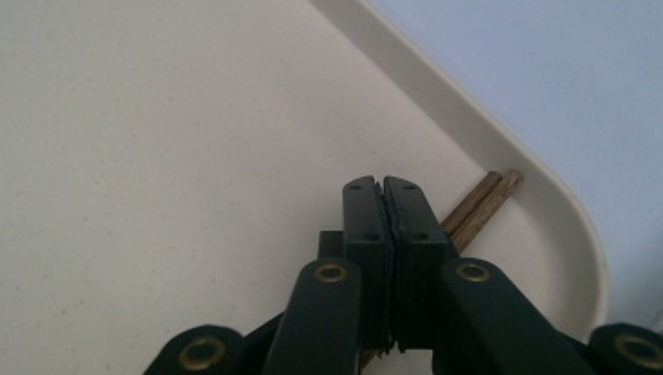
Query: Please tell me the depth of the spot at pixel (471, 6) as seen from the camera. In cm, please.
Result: 15.4cm.
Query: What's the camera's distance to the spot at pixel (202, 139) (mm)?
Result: 122mm.
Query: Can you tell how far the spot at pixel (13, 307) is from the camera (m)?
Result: 0.101m.
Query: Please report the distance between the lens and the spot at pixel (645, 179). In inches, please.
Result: 5.0in.
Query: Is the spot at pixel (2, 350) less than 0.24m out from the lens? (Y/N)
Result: Y.
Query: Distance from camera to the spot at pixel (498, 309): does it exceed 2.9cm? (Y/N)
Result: Y.
